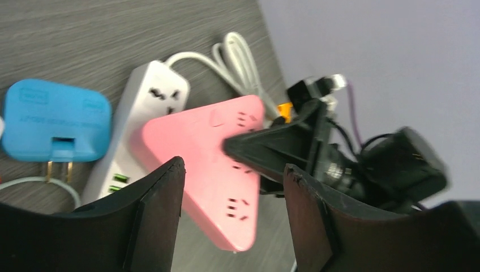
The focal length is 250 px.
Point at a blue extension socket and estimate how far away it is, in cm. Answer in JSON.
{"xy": [57, 114], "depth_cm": 17.4}
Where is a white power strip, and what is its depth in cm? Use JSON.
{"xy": [157, 89], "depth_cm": 22.5}
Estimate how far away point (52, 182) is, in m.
0.182
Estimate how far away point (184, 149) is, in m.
0.189
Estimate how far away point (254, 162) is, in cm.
21.3
